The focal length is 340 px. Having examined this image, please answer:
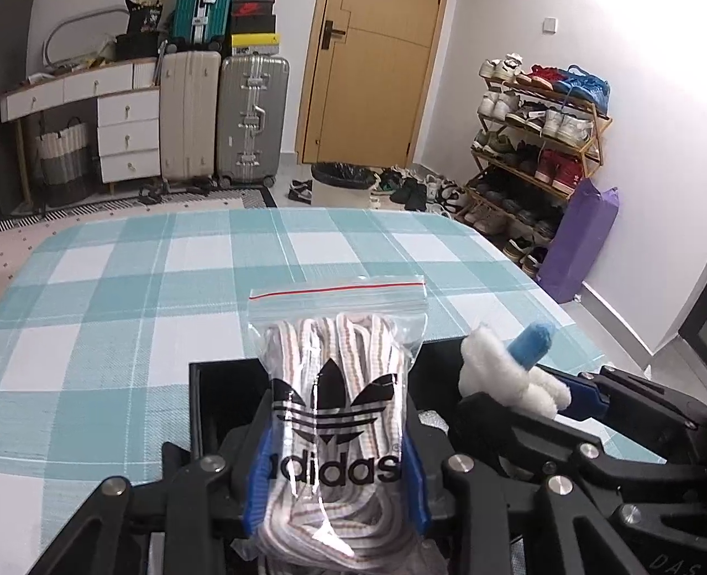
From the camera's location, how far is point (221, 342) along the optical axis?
0.252 m

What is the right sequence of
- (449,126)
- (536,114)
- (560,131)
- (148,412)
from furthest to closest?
(449,126) > (536,114) > (560,131) > (148,412)

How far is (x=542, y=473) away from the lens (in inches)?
3.22

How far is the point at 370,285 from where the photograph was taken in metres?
0.142

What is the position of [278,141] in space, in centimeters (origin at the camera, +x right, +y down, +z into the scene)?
(-38.7, -78.1, 166.5)

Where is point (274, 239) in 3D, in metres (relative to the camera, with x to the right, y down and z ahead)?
(-0.095, -0.059, 0.403)

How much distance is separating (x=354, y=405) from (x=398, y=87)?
2.565m

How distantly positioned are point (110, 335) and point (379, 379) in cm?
24.1

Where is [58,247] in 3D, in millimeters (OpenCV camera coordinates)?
(-378, -61, 313)

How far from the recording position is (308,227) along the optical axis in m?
0.449

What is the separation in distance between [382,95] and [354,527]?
2546 mm

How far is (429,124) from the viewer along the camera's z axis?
2.387 m

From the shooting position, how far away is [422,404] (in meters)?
0.211

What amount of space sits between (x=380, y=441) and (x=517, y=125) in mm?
1653

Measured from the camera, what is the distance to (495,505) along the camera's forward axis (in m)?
0.058

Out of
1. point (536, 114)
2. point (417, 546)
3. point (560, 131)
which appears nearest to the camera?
point (417, 546)

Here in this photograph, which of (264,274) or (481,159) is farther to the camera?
(481,159)

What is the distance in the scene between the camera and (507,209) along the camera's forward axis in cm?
151.3

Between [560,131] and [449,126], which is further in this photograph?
[449,126]

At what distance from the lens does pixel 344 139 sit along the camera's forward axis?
7.503 feet

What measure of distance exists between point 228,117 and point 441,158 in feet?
5.012

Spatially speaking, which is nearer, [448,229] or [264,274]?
[264,274]

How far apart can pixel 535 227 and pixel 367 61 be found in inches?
62.32
